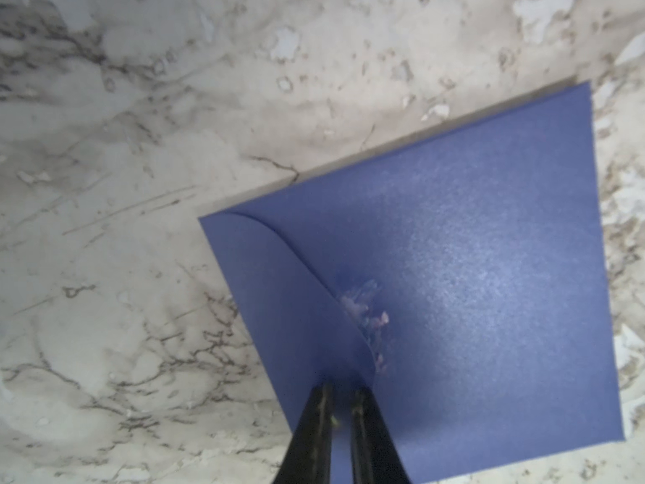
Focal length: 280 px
Does the ray from the fingers go within 2cm of the dark blue envelope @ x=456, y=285? no
Approach-axis distance from fingertips to the dark blue envelope, please. Reply in plain English. 1.2cm forward.
